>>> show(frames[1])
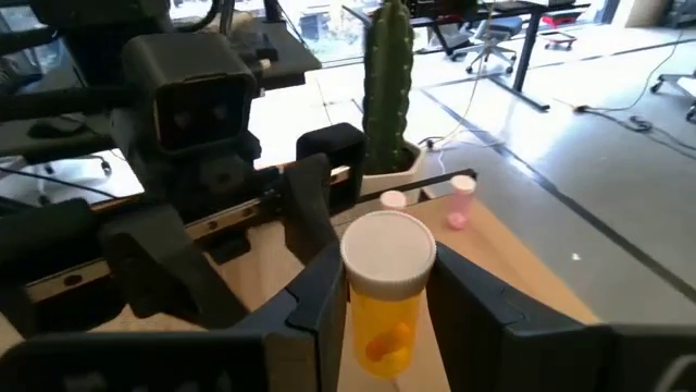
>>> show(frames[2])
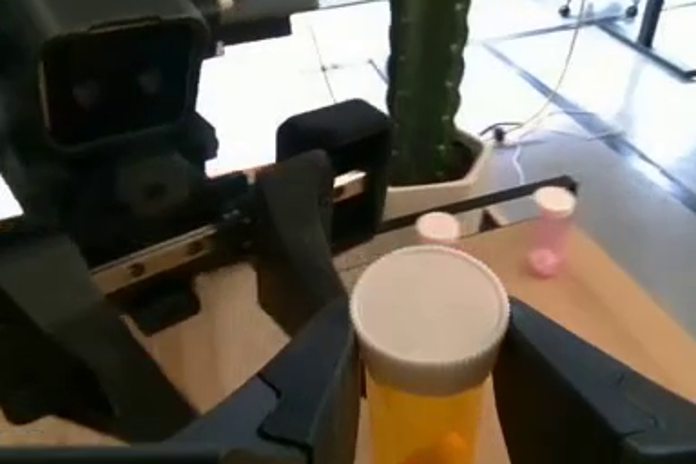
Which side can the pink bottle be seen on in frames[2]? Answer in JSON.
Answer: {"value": "right"}
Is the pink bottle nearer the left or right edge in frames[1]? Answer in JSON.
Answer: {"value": "right"}
